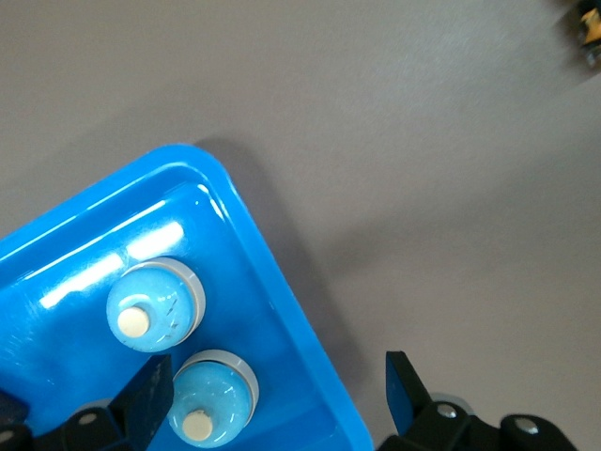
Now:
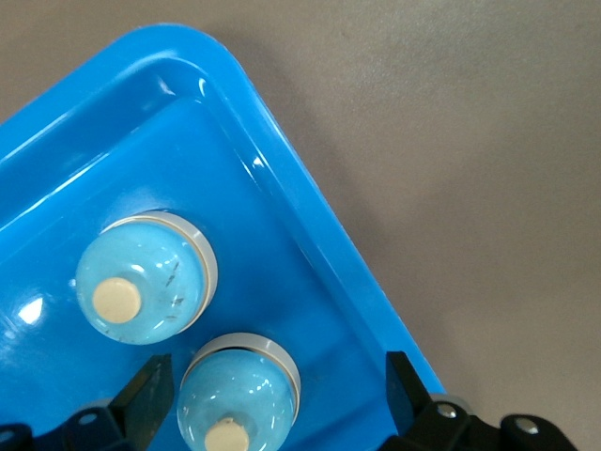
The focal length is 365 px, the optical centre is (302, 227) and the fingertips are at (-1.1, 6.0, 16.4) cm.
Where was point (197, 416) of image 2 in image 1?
[179, 406]
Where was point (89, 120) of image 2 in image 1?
[126, 197]
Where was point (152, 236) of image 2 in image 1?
[161, 279]
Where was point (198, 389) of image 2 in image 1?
[182, 387]
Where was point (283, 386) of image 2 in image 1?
[243, 392]
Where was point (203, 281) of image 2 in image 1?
[193, 311]
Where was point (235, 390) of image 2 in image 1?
[207, 391]
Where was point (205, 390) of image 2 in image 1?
[186, 389]
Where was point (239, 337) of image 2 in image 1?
[216, 353]
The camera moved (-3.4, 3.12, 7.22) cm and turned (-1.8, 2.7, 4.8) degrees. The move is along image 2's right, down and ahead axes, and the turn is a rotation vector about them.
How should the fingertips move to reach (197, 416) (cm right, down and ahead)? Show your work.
Same point in image 1: (179, 406)
Lens distortion: small, but the shift is too small to rely on once the turn is undone
Estimated depth ≈ 16.7 cm
Right of the camera ≈ -4.9 cm
Down from the camera ≈ 8.8 cm
Offset = (right, down, depth) − fingertips = (-4.9, 8.8, 16.7) − (-1.1, 6.0, 16.4) = (-3.8, 2.8, 0.3) cm
Between the fingers? no
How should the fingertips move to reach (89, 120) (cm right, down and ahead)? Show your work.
Same point in image 1: (126, 197)
Lens distortion: small
With the camera's turn undone = (126, 197) rotated by (1.8, -2.7, -4.8) degrees = (101, 201)
Shift in y = 201 − 120 = 81 px
Pixels from centre = 201 − 227 = -26 px
Depth = (focal length × move down − pixels from centre × move ahead) ÷ shift = (365 × 3.12 − (-26) × 7.22) ÷ 81 = (1138.8 − (-187.72)) ÷ 81 = 1326.52 ÷ 81 = 16.4 cm
Right of the camera = (x − centre x) × depth ÷ focal length = (89 − 302) × 16.4 ÷ 365 = -9.6 cm
Down from the camera = (y − centre y) × depth ÷ focal length = (120 − 227) × 16.4 ÷ 365 = -4.8 cm
Offset = (right, down, depth) − fingertips = (-9.6, -4.8, 16.4) − (-1.1, 6.0, 16.4) = (-8.5, -10.8, 0.0) cm
Between the fingers? no
